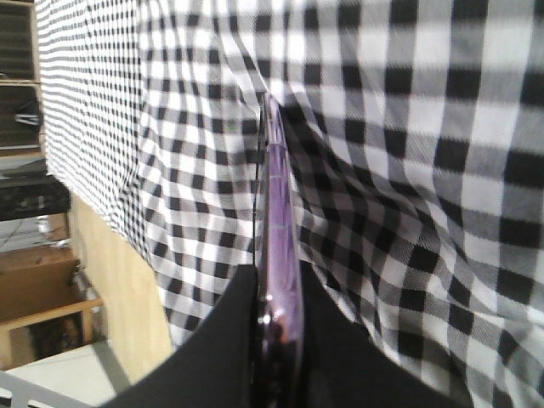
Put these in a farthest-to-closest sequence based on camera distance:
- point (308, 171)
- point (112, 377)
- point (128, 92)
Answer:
1. point (112, 377)
2. point (128, 92)
3. point (308, 171)

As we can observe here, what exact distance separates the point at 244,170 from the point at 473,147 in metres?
0.158

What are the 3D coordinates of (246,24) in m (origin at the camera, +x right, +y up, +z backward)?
(-0.014, 0.084, -0.211)

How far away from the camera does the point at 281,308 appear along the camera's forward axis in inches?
3.65

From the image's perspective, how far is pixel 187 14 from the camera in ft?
0.835

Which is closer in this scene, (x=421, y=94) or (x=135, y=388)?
(x=135, y=388)

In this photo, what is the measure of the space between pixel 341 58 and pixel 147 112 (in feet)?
0.721

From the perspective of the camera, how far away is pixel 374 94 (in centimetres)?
15.4

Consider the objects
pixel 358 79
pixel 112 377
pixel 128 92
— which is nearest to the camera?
pixel 358 79

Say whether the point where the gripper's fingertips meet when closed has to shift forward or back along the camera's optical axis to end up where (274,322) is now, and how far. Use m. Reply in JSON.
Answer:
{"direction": "back", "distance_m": 0.030}

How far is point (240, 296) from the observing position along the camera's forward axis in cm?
9.4

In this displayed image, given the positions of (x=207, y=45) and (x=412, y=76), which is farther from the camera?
(x=207, y=45)

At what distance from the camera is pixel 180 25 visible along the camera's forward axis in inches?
10.36

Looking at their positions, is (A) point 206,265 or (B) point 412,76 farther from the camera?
(A) point 206,265

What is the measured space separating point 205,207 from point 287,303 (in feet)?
0.687

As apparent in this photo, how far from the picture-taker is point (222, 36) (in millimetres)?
233

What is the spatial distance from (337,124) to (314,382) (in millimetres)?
122

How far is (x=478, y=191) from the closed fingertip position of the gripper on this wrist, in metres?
0.071

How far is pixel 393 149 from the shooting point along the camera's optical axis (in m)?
0.157

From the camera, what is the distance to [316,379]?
0.076 m

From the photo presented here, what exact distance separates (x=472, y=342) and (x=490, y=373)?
1.2 centimetres

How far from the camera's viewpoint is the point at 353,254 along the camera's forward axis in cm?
20.5

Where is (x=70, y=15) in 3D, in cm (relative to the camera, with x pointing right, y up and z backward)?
(-39.3, 34.0, -81.7)

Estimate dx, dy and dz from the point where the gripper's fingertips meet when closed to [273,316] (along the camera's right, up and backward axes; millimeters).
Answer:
(0, 3, 28)

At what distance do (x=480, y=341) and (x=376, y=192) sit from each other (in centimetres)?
6.8

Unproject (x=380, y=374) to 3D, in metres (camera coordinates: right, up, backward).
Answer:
(0.017, -0.029, -0.068)

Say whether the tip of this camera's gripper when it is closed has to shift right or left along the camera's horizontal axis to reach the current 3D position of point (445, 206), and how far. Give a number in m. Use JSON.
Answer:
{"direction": "right", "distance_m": 0.059}
